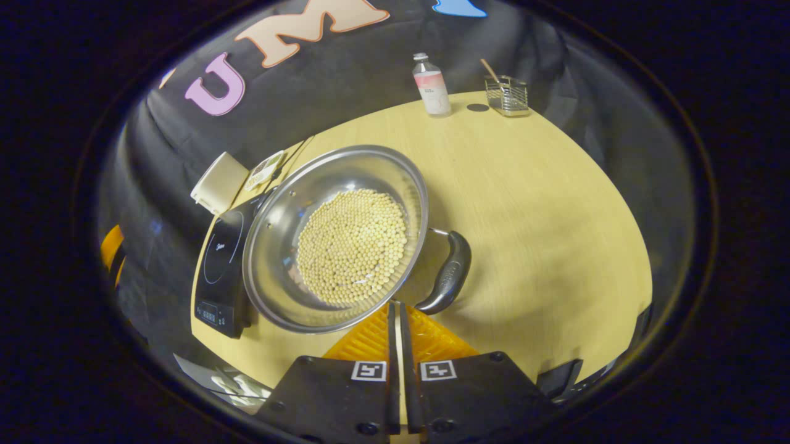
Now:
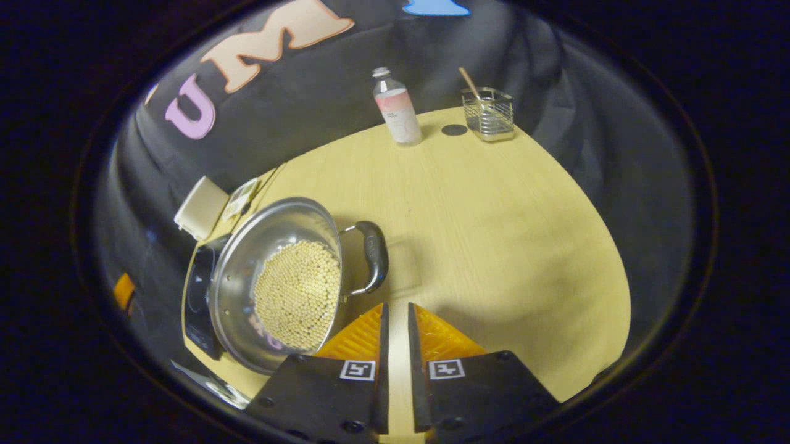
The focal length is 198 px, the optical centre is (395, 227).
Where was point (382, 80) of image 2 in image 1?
[422, 62]
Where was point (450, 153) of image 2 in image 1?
[477, 124]
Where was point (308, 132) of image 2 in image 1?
[340, 107]
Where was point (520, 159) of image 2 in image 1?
[536, 131]
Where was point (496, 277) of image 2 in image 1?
[532, 206]
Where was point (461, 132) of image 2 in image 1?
[484, 109]
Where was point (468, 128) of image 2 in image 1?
[489, 107]
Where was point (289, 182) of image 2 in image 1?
[323, 149]
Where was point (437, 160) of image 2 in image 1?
[469, 128]
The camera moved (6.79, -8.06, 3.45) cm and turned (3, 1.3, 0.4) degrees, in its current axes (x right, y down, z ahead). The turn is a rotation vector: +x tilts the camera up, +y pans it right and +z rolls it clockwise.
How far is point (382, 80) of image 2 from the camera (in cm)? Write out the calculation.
In image 1: (422, 62)
Lens distortion: too large to triangulate
Estimated depth ≈ 25.4 cm
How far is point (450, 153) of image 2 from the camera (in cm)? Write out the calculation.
In image 1: (477, 124)
Lens distortion: too large to triangulate
Estimated depth ≈ 31.8 cm
